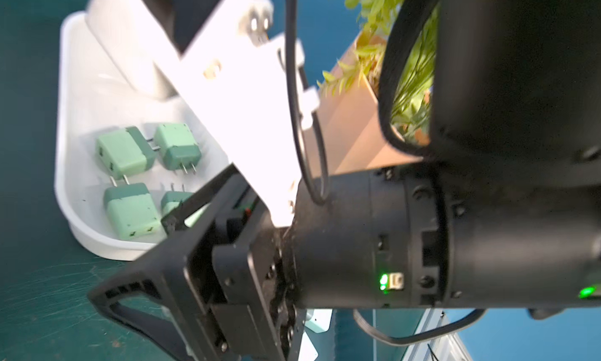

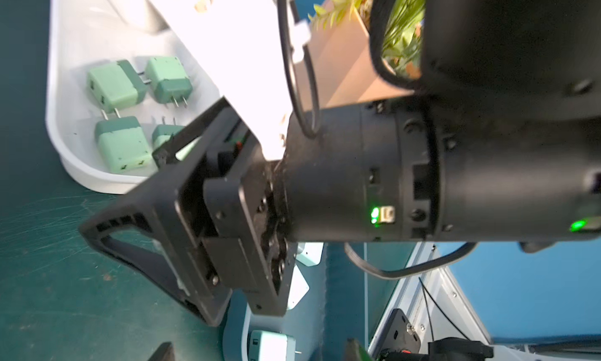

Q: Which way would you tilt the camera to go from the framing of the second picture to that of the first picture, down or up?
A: Up.
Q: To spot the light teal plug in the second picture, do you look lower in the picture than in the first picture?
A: No.
